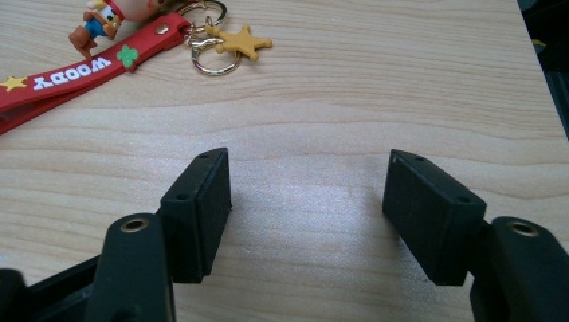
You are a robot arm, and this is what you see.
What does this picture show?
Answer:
It shows an open black gripper over a light wood-grain surface, with a red-strapped keychain lying near the top left.
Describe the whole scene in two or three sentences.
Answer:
Two black gripper fingers reach in from the bottom of the view, open and with nothing between them. Beyond them, at the top left, a keychain with a red strap, a small figure, metal rings and a star charm lies on a pale wood-grain surface.
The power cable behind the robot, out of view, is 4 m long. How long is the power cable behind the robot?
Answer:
The power cable is 4 m long.
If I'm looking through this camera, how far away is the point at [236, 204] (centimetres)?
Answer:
11 centimeters
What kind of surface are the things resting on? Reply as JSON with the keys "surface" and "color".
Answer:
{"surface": "wood-grain tabletop", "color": "light beige"}
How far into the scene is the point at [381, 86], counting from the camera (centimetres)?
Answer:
14 centimeters
